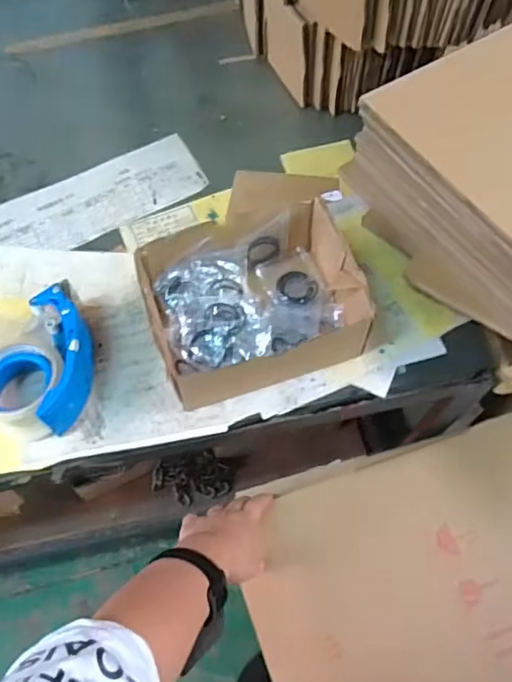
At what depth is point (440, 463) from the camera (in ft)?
2.164

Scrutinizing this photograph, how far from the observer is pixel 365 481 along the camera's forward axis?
653 millimetres

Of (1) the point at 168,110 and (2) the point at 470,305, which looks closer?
(2) the point at 470,305

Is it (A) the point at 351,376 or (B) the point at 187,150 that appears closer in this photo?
(A) the point at 351,376

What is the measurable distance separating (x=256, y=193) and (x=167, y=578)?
1.559 ft

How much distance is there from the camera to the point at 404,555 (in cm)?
62.3

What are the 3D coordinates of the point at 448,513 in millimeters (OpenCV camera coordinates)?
(220, 199, 639)

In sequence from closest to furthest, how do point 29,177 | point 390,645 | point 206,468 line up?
point 390,645
point 29,177
point 206,468

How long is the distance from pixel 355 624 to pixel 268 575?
107 mm

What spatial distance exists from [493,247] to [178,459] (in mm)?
604

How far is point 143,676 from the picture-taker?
0.994ft

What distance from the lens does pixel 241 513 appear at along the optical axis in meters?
0.589

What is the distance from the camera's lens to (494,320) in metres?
0.578

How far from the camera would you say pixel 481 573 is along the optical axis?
609mm

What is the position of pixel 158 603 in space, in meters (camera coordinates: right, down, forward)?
(-0.073, 0.199, 0.403)

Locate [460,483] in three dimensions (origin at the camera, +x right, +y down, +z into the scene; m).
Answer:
(0.236, 0.167, 0.650)

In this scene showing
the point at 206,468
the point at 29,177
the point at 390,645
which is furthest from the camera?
the point at 206,468

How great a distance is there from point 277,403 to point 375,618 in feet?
0.857

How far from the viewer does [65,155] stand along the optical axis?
0.728 meters

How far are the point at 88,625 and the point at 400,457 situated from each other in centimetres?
44.8

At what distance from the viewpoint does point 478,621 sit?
0.592 m

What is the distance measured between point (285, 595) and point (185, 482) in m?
0.373

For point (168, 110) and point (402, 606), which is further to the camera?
point (168, 110)
